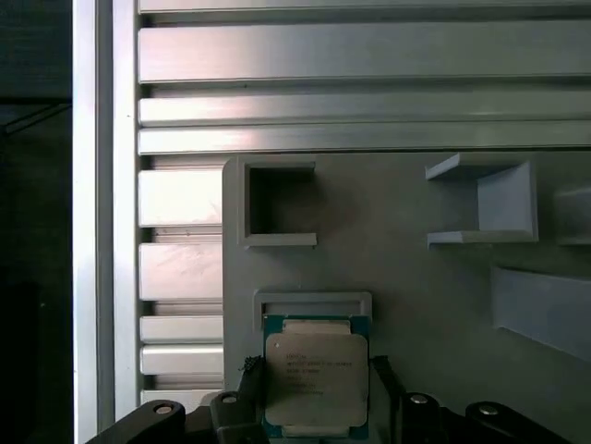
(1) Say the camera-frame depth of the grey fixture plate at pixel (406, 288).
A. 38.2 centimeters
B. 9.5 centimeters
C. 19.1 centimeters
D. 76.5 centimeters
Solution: C
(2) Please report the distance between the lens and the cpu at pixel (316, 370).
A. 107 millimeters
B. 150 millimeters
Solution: B
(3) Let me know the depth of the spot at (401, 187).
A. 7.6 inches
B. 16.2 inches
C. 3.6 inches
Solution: A
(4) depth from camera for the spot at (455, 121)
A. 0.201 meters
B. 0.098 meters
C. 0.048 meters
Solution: A
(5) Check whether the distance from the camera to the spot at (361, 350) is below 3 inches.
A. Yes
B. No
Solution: B
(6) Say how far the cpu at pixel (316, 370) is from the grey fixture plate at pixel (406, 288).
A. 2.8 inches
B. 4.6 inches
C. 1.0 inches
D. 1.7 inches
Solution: A
